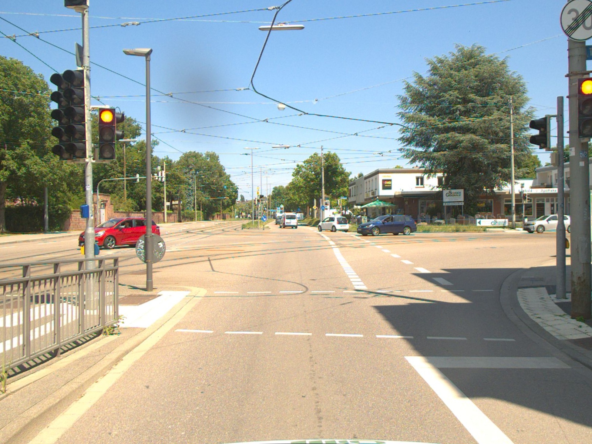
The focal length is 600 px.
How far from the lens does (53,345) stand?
20.1ft

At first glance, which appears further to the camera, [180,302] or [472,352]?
[180,302]

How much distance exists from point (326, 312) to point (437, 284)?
175 inches

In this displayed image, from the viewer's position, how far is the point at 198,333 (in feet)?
25.9

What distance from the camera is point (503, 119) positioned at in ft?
197

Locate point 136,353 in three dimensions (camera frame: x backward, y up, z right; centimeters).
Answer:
(-666, -139, -177)

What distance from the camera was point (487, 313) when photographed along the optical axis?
9.55 meters

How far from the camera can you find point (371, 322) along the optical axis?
8.77 meters

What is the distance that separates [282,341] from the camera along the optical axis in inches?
299

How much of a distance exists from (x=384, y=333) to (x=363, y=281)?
585 centimetres

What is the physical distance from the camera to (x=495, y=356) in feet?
22.1

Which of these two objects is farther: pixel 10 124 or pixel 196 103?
pixel 10 124

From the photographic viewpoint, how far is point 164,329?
827 cm

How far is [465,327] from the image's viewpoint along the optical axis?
8.41 meters

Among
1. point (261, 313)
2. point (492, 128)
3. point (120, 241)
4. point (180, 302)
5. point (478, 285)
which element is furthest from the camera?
point (492, 128)

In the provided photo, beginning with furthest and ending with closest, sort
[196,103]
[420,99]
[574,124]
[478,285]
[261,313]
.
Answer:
1. [420,99]
2. [196,103]
3. [478,285]
4. [261,313]
5. [574,124]

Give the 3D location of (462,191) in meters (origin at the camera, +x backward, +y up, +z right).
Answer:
(-62.71, 3.04, 17.60)

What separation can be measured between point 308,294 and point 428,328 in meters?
3.78

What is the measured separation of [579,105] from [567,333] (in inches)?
122

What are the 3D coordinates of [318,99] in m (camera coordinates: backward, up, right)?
(-37.97, 7.44, 1.42)

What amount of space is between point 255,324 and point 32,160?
46.8 metres

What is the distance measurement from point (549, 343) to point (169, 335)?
479 centimetres

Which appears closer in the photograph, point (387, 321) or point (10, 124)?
point (387, 321)
